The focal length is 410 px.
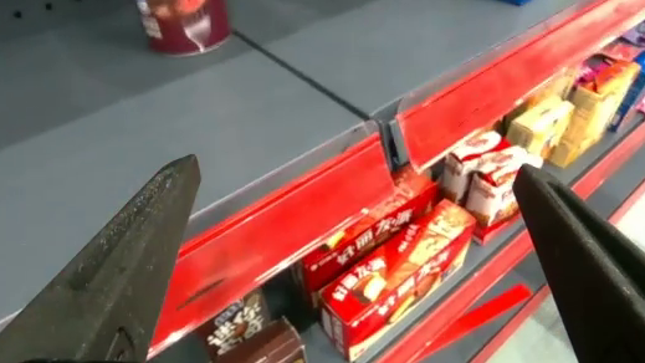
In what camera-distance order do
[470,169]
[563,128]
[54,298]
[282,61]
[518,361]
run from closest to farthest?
[54,298] < [282,61] < [470,169] < [563,128] < [518,361]

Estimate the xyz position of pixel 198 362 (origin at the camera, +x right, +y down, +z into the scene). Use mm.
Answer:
(-173, 250, 570)

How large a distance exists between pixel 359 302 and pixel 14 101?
386mm

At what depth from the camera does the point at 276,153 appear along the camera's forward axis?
0.23 meters

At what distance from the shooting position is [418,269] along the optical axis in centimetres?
53.3

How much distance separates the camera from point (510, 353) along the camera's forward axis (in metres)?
1.00

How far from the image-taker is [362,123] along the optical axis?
251 millimetres

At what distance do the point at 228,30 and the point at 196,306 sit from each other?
22.2cm

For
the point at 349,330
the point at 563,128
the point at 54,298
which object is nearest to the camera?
the point at 54,298

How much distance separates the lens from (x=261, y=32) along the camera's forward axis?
1.116ft

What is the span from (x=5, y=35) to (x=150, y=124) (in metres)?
0.20

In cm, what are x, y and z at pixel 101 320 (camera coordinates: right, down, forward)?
(-4.0, 2.5, 7.4)

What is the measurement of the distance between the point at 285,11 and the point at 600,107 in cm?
60.4

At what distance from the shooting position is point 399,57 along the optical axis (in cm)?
30.4

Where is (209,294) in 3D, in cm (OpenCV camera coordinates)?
(-5.6, 5.6, 20.5)

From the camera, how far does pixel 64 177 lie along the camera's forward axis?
0.770 feet

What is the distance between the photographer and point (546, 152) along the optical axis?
0.73m

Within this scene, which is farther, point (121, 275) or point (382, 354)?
point (382, 354)

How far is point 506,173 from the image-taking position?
604mm

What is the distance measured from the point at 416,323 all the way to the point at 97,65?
1.659 ft

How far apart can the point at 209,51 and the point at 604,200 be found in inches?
49.03

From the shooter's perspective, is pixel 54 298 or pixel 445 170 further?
pixel 445 170

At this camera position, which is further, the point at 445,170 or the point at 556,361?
the point at 556,361
